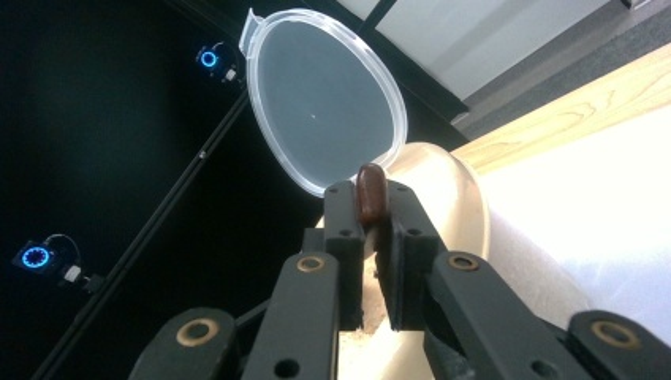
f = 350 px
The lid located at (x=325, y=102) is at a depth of 237 mm.
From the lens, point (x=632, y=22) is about 1301 mm away.
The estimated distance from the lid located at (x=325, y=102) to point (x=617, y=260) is 223 mm.
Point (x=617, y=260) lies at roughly 228 mm from the camera.
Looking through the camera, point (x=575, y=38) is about 1521 mm away.
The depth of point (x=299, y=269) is 70 mm.
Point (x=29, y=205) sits 966 mm from the camera.
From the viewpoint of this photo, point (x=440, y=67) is 1820 mm away.
